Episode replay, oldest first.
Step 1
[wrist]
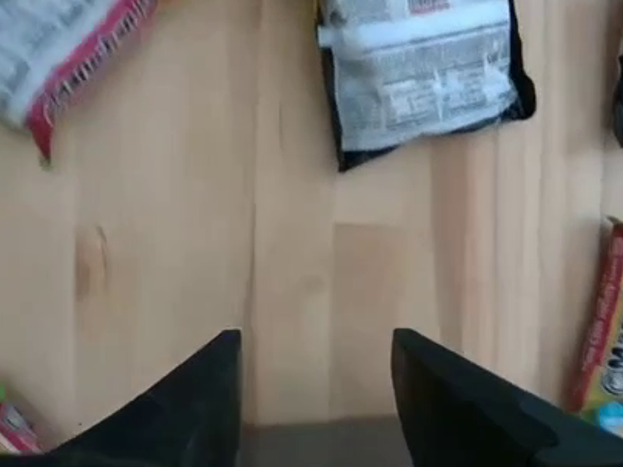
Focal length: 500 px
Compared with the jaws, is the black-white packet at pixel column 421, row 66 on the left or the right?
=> right
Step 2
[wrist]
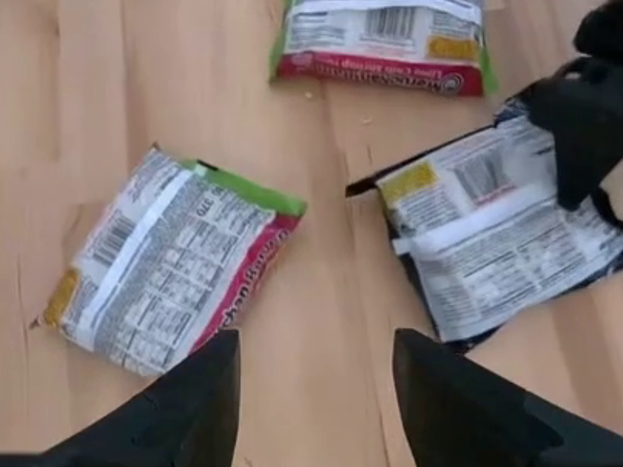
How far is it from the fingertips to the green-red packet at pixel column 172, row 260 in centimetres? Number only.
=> 18.2
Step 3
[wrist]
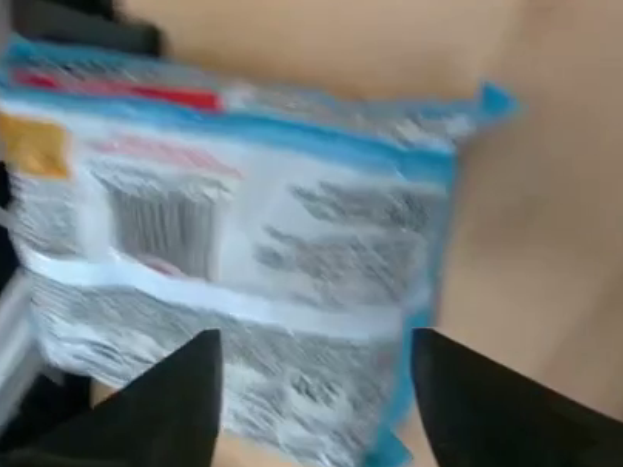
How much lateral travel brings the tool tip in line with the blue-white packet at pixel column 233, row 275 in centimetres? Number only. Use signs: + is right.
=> -2.1
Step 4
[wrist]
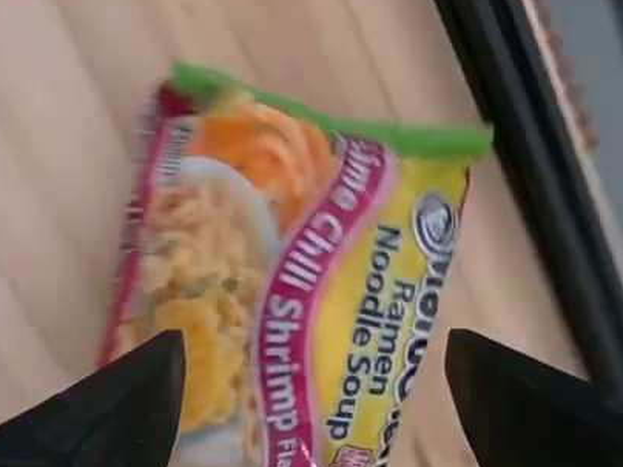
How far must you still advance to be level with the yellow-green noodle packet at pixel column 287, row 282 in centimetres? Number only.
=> 4.8
